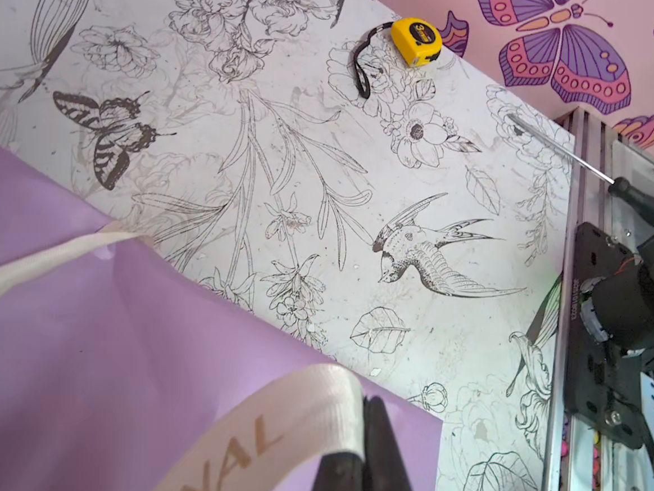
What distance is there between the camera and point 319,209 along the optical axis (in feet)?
1.068

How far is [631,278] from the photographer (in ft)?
0.997

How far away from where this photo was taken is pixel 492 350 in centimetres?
31.7

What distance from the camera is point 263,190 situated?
31.8cm

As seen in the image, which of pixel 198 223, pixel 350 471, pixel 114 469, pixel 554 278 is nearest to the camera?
pixel 350 471

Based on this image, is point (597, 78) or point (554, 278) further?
point (597, 78)

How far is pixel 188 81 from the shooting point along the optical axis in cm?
34.1

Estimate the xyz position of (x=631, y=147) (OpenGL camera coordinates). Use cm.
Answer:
(44.7, 13.4, -50.4)

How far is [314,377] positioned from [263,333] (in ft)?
0.520

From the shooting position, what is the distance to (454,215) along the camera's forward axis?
36.4 centimetres

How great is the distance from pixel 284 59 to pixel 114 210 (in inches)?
8.45

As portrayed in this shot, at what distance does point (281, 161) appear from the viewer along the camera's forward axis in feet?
1.095

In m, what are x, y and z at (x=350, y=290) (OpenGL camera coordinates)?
(0.020, -0.032, -0.305)

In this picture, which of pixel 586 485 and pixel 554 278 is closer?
pixel 586 485

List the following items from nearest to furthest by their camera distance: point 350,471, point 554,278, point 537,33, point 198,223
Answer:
point 350,471 < point 198,223 < point 554,278 < point 537,33

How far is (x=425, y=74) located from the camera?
0.441 meters

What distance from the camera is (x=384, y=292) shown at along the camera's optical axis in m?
0.312

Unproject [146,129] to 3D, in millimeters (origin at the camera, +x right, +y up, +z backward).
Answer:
(-143, 88, -311)

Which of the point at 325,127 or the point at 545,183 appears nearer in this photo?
the point at 325,127

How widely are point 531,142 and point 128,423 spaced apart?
0.476 metres

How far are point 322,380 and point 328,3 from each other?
1.534ft

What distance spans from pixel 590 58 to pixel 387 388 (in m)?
0.483

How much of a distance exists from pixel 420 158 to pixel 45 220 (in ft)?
1.005
